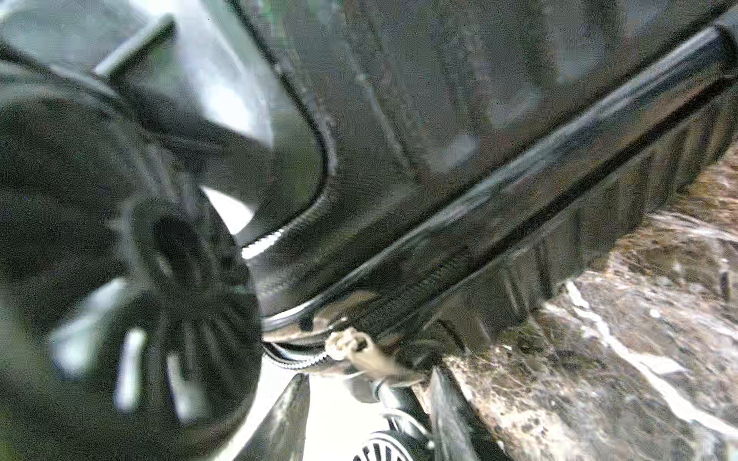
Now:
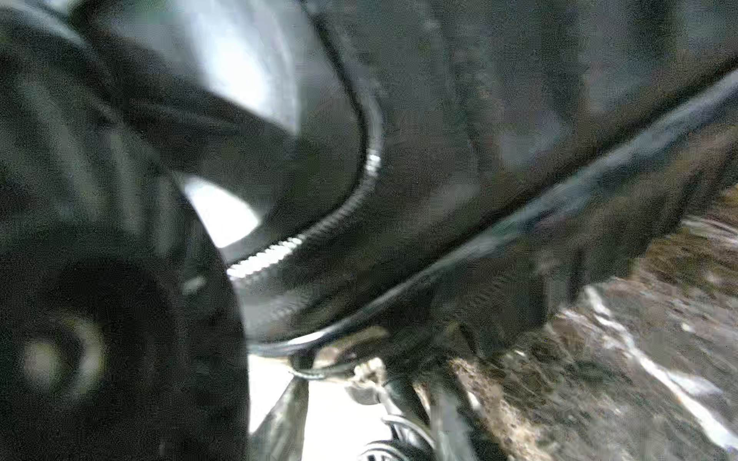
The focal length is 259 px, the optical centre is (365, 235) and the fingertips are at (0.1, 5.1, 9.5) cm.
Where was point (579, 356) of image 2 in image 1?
[560, 346]
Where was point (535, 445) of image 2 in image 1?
[522, 430]
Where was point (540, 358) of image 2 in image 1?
[525, 351]
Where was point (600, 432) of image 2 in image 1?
[578, 414]
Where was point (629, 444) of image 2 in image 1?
[604, 423]
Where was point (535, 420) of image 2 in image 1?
[521, 407]
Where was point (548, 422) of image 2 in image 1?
[533, 408]
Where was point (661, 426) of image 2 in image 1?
[632, 405]
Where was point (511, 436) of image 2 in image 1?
[500, 423]
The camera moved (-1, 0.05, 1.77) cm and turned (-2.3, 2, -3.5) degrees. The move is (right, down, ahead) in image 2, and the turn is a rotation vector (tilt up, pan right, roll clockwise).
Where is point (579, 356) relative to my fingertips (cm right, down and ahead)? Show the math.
Same point in image 1: (560, 346)
Lens distortion: small
Without the rotation = (560, 346) rotated by (2.3, -2, 3.5) degrees = (537, 342)
Parallax in x = 537 - 579 = -42 px
Pixels from centre = 537 - 365 = 172 px
Depth = (focal length * move right - pixels from centre * move ahead) / parallax = (259 * (-1) - 172 * 1.77) / (-42) = (-259 - 304.44) / (-42) = -563.44 / (-42) = 13.4 cm
Right of the camera: about 11.2 cm
Down from the camera: about 5.9 cm
From the fingertips = (right, down, depth) - fingertips = (11.2, 5.9, 13.4) - (0.1, 5.1, 9.5) = (11.1, 0.8, 3.9) cm
Between the fingers? no
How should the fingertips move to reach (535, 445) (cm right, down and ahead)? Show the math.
Same point in image 1: (522, 430)
Lens distortion: small
Without the rotation = (522, 430) rotated by (2.3, -2, 3.5) degrees = (494, 419)
Parallax in x = 494 - 535 = -41 px
Pixels from centre = 494 - 365 = 129 px
Depth = (focal length * move right - pixels from centre * move ahead) / parallax = (259 * (-1) - 129 * 1.77) / (-41) = (-259 - 228.33) / (-41) = -487.33 / (-41) = 11.9 cm
Right of the camera: about 7.9 cm
Down from the camera: about 9.0 cm
From the fingertips = (right, down, depth) - fingertips = (7.9, 9.0, 11.9) - (0.1, 5.1, 9.5) = (7.8, 3.9, 2.4) cm
Between the fingers? no
